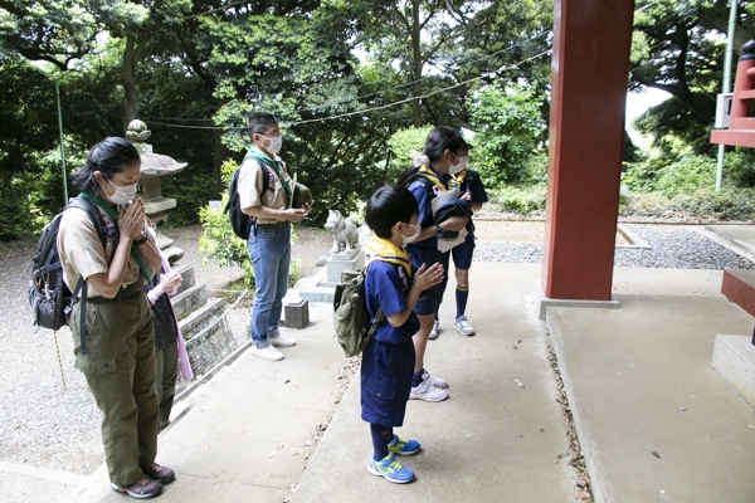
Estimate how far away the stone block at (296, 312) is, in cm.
428.5
